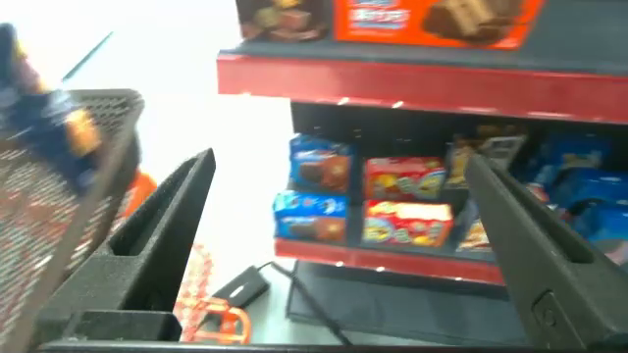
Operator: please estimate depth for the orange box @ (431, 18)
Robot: 28.6cm
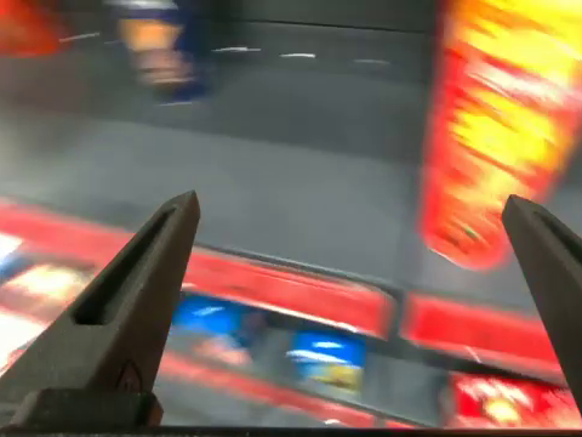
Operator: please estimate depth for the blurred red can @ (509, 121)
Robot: 20.2cm
